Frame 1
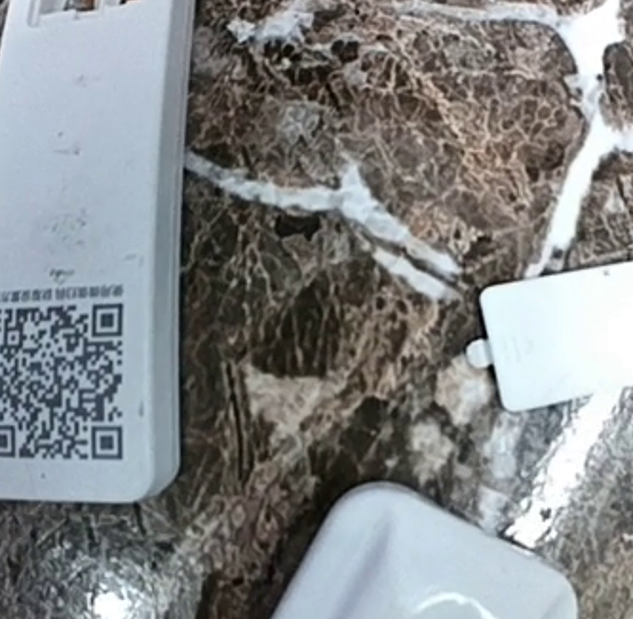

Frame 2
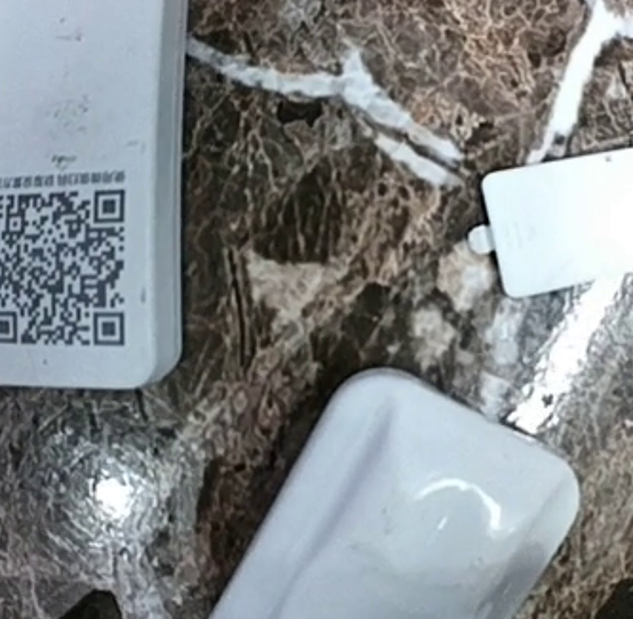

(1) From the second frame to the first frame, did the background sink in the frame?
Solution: Yes
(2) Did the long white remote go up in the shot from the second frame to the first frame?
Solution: No
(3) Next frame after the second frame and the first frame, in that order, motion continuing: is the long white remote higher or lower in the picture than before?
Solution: Lower
